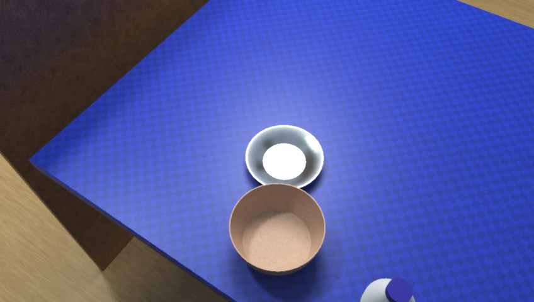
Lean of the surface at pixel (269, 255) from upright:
90 degrees
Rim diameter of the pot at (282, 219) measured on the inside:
0.15 m
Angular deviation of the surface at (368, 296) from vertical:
28 degrees
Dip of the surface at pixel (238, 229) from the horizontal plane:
70 degrees
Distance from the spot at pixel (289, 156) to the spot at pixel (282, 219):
0.13 m
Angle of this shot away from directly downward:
34 degrees
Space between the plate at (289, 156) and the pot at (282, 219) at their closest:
0.02 m
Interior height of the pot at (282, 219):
0.06 m
